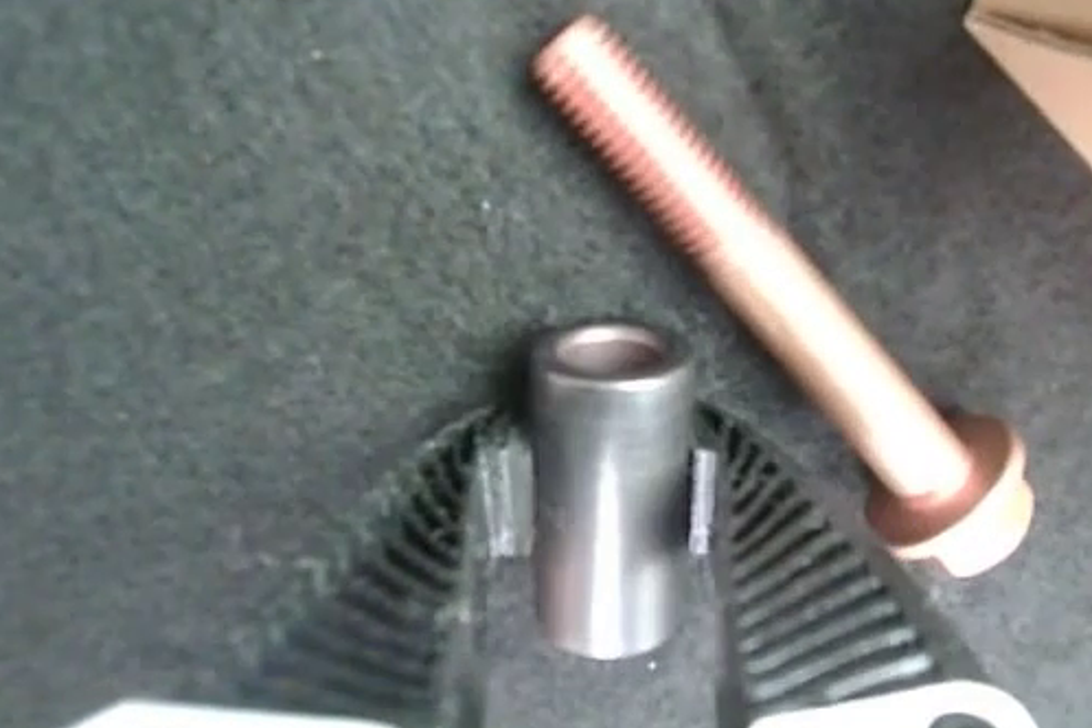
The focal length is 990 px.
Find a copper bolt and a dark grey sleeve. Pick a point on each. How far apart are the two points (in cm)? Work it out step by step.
Copper bolt: pixel (788, 312), depth ≈ 11.3 cm
Dark grey sleeve: pixel (604, 518), depth ≈ 11.2 cm
Gap in the image plane ≈ 3.1 cm
Depth gap = 11.3 − 11.2 = 0.1 cm
Straight-line distance = √(gap in the image plane² + depth gap²) = √(3.1² + 0.1²) = 3.1 cm
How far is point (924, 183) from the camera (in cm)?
11.8
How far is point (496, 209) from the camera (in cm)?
11.0
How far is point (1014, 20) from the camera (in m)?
0.105
